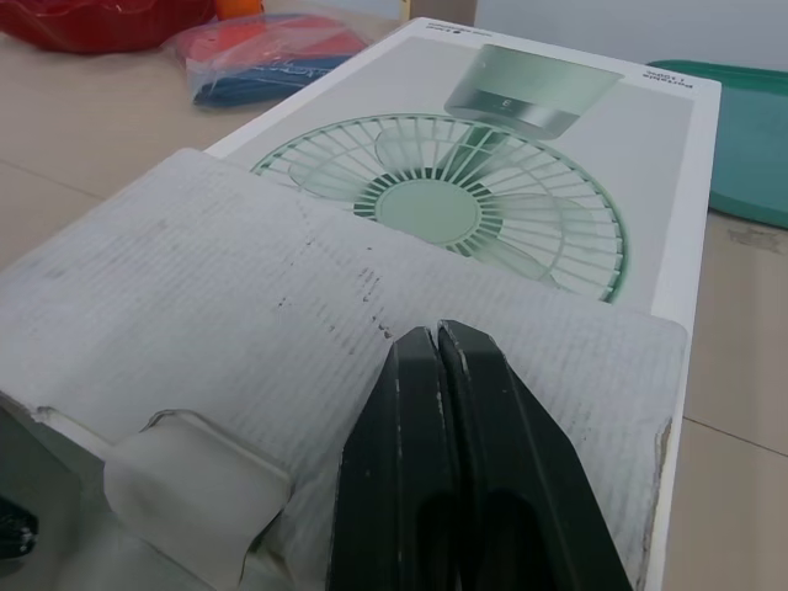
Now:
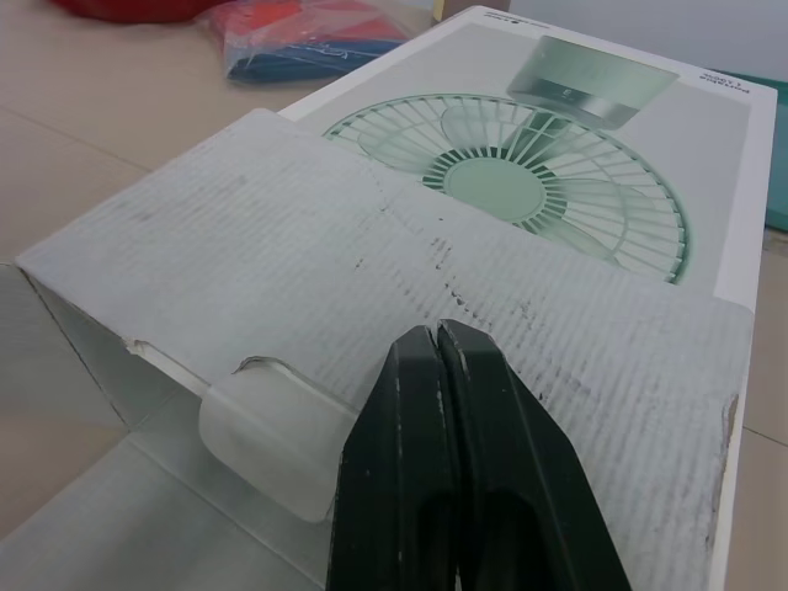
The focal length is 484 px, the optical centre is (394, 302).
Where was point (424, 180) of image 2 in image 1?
[355, 208]
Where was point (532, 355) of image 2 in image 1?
hidden
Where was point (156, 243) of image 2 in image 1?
[69, 298]
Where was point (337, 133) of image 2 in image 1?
[268, 166]
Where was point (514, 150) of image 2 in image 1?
[449, 170]
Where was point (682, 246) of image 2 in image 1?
[620, 258]
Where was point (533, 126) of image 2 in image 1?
[470, 142]
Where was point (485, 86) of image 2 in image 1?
[423, 104]
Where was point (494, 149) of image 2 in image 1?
[429, 170]
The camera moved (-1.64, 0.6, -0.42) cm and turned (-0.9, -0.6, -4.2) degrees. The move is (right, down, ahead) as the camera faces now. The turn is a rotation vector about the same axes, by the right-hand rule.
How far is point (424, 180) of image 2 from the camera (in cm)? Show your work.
In image 1: (355, 208)
Lens distortion: small
Without the rotation = (355, 208) rotated by (0.9, 0.6, 4.2) degrees = (367, 198)
Parallax in x = 367 - 424 = -57 px
Pixels from centre = 367 - 394 = -27 px
Depth = (focal length * move right - pixels from centre * move ahead) / parallax = (484 * (-1.64) - (-27) * (-0.42)) / (-57) = (-793.76 - 11.34) / (-57) = -805.1 / (-57) = 14.1 cm
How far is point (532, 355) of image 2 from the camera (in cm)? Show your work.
In image 1: hidden, so can't triangulate
Depth ≈ 10.2 cm
